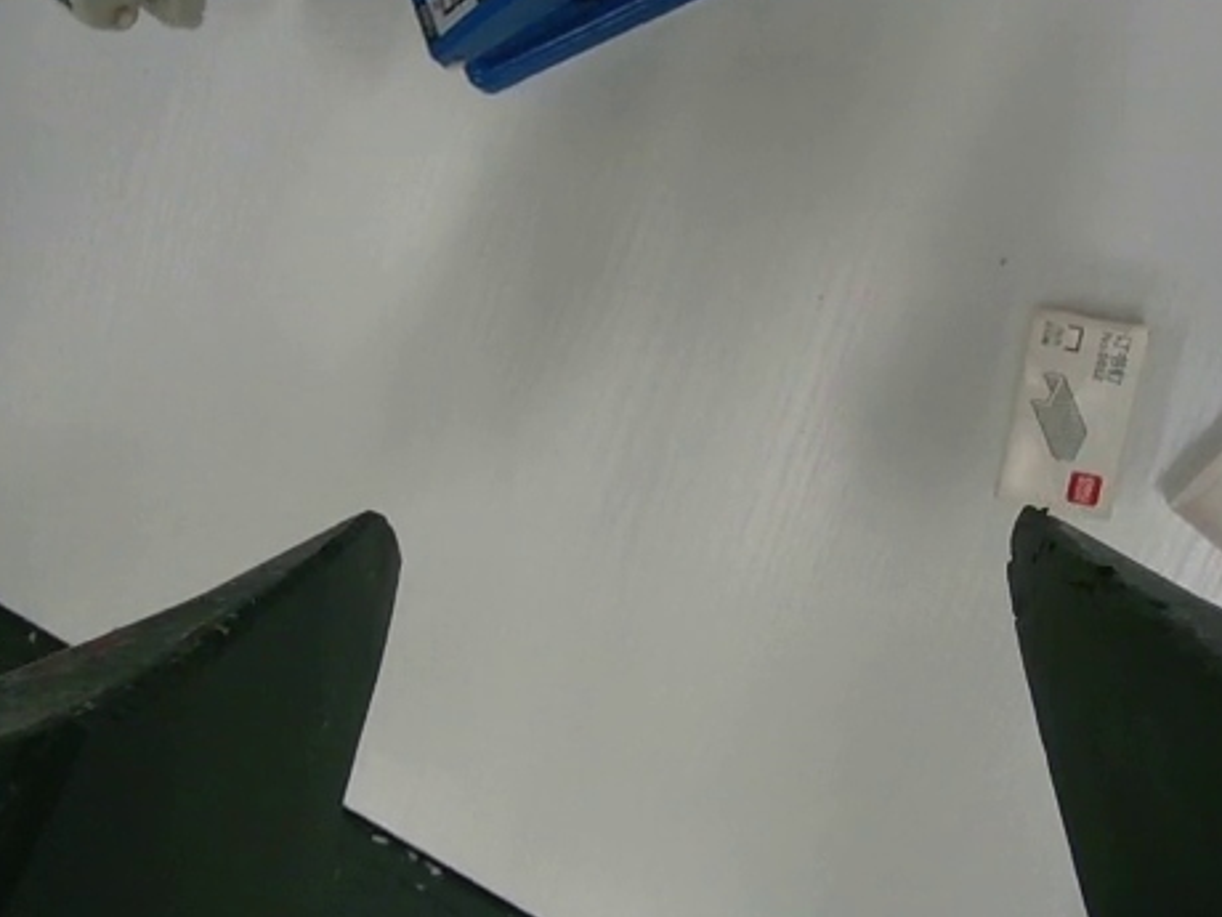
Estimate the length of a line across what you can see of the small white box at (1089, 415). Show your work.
True size ≈ 2.9 cm
Endpoints: (1018, 400), (1130, 424)
Size in pixels = √((1130 - 1018)² + (424 - 400)²) = 115 px
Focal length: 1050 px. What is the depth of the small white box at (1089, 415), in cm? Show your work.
Distance = focal length · true size / size in pixels = 1050 · 2.9 / 115 = 26.5 cm
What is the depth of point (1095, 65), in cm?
28.3
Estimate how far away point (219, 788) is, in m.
0.094
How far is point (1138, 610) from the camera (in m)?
0.106
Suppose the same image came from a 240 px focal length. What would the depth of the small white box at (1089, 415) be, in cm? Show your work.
Distance = focal length · true size / size in pixels = 240 · 2.9 / 115 = 6.1 cm
